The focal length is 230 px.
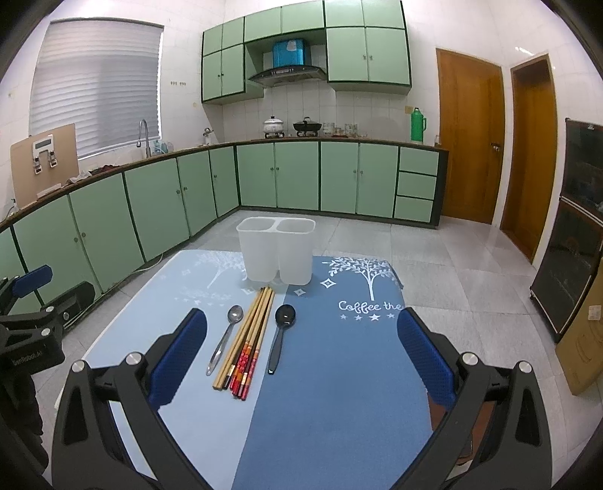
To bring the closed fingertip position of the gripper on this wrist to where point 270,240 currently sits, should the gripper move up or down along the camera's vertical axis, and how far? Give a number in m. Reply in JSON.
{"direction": "up", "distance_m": 0.048}

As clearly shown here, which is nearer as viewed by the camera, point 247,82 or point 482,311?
point 482,311

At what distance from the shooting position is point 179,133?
2.072 m

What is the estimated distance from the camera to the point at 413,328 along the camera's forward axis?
0.091 meters

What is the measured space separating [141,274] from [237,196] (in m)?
1.430

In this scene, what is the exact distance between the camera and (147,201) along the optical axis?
1358 millimetres

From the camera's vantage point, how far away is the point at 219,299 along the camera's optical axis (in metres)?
0.436

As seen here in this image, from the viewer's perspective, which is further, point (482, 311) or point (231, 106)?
point (231, 106)

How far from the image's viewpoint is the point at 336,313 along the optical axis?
398mm

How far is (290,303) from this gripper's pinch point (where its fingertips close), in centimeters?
30.7

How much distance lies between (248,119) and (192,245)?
1.836 metres

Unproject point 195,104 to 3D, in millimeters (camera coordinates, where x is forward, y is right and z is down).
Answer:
(2153, -1266, -1689)

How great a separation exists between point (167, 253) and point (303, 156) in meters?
1.512

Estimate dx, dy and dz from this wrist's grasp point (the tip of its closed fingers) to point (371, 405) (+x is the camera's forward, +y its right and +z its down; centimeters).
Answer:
(10.6, 8.8, 16.8)

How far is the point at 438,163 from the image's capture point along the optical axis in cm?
170.4

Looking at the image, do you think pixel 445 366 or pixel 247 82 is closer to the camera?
pixel 445 366

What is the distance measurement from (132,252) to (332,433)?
165.8 cm

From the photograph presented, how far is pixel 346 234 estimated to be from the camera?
192.8 cm

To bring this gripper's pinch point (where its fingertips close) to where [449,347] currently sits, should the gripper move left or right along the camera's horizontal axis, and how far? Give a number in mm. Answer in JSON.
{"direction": "right", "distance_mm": 58}

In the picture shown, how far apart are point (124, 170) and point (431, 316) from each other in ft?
6.675

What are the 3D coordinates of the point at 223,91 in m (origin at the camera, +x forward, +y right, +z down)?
(2.090, -0.901, -1.771)

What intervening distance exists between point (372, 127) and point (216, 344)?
2.569 meters

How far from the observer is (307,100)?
2.294 metres

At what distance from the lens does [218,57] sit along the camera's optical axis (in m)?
1.890

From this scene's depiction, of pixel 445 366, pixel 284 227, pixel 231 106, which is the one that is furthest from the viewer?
pixel 231 106

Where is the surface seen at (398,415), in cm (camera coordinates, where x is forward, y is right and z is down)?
(21.5, 12.2, 21.3)

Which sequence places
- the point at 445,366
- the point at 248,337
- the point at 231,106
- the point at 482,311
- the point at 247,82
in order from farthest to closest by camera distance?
the point at 231,106 > the point at 247,82 > the point at 482,311 > the point at 248,337 > the point at 445,366
